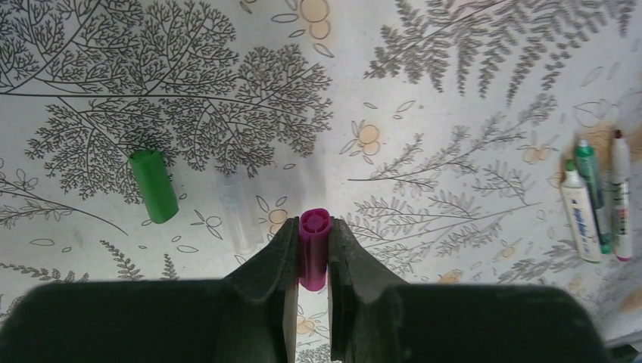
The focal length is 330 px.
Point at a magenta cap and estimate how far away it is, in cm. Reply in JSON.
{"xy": [315, 218], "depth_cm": 12.9}
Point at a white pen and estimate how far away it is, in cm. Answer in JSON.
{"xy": [621, 173], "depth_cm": 21.3}
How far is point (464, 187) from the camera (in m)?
0.189
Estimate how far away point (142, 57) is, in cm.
11.9
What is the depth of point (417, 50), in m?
0.143
